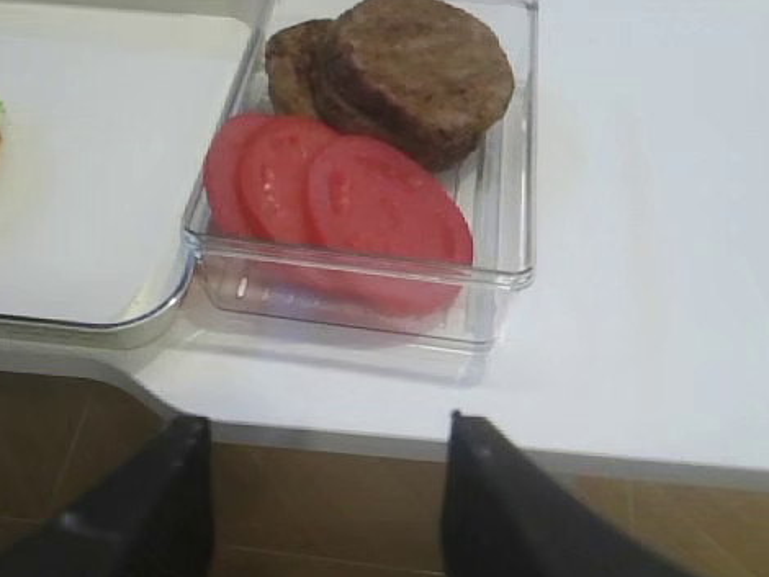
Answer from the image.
### Distance between end-effector fingertips and the brown patty at column 409, row 58, in m? Format: JSON
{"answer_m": 0.296}

